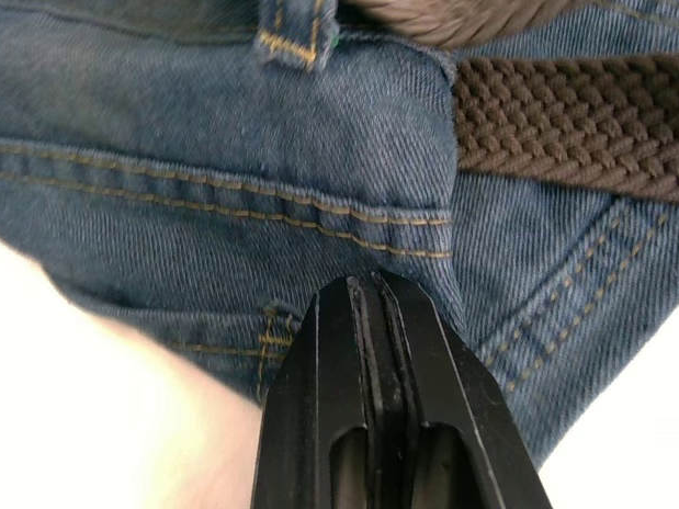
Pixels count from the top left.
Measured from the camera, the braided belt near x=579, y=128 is 97 millimetres away.
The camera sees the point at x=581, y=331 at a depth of 91 millimetres.
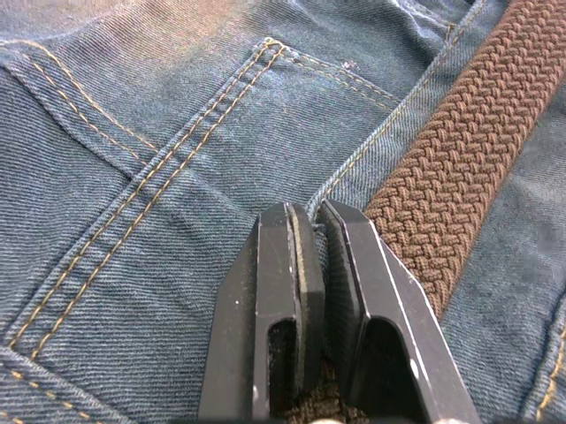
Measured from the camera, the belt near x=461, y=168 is 103 millimetres away.
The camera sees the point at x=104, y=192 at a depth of 97 millimetres.
